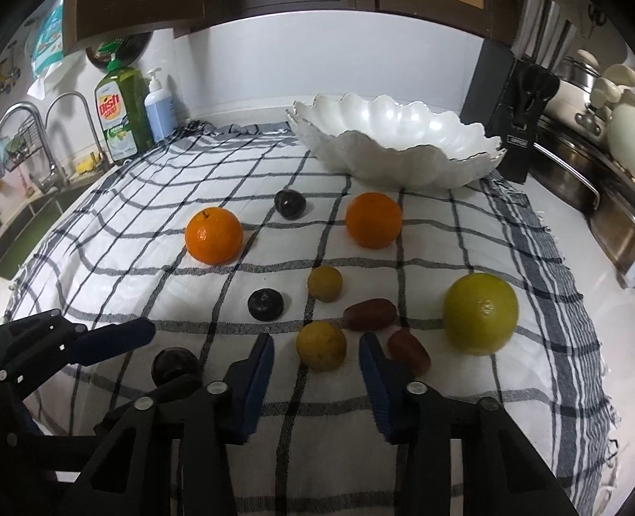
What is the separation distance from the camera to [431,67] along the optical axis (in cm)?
35.9

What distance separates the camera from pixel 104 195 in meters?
0.306

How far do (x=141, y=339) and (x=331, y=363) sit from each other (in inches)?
4.37

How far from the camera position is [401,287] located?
0.169 meters

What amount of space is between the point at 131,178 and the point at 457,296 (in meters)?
0.478

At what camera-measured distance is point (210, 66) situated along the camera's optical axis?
384 millimetres

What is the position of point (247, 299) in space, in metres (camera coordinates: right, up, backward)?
(-0.047, -0.028, -0.165)

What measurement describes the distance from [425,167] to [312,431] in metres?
0.218

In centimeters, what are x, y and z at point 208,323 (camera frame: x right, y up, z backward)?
(-7.0, -4.2, -15.2)

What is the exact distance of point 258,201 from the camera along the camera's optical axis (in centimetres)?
25.2

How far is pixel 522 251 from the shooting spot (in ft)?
0.640

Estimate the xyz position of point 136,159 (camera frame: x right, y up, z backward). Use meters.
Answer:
(-0.348, 0.195, -0.378)

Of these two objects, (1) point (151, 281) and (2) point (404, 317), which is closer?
(2) point (404, 317)

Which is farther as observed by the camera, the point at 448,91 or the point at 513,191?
the point at 448,91

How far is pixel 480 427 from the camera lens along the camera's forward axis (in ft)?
0.174

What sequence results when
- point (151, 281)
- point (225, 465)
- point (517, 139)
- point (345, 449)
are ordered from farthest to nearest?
point (517, 139), point (151, 281), point (345, 449), point (225, 465)

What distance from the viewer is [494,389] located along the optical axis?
0.109m

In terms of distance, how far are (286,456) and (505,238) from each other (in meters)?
0.261

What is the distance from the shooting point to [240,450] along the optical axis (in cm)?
9.6

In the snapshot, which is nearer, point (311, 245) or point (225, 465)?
point (225, 465)

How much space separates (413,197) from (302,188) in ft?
0.390

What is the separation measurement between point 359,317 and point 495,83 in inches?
15.13

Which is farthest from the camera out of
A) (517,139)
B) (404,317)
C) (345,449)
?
(517,139)
